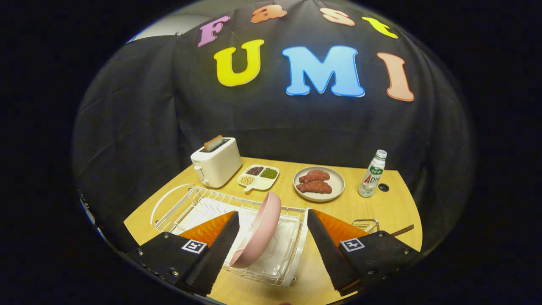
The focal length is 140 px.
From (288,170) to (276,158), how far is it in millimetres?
135

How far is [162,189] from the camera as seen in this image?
53.7 cm

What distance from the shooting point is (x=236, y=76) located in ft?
1.928

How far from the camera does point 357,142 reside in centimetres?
60.3

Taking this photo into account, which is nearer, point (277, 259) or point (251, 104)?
point (277, 259)

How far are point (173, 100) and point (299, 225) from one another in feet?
3.723

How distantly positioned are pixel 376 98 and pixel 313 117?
1.124 ft

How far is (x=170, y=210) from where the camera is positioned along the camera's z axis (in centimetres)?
32.0

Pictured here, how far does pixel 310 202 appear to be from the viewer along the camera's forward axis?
458 mm

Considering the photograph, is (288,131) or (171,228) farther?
(288,131)

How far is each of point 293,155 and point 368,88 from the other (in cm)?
55.9

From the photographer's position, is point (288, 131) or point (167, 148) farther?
point (167, 148)

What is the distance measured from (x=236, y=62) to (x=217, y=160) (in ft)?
1.922

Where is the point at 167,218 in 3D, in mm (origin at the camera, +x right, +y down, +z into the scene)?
(-349, 224, 304)

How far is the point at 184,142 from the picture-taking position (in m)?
0.916

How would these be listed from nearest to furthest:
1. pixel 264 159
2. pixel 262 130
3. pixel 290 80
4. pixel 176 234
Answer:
1. pixel 176 234
2. pixel 290 80
3. pixel 262 130
4. pixel 264 159

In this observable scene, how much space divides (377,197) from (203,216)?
0.659 metres

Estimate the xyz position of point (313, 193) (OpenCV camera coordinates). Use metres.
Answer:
(0.143, 0.156, 0.497)

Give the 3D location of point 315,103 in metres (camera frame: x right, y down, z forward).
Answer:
(0.185, -0.289, 0.579)

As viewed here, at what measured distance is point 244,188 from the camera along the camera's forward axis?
53.2cm

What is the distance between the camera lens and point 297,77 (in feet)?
1.760

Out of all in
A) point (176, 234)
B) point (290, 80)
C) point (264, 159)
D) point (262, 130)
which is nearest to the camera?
point (176, 234)

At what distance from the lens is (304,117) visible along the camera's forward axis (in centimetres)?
62.8
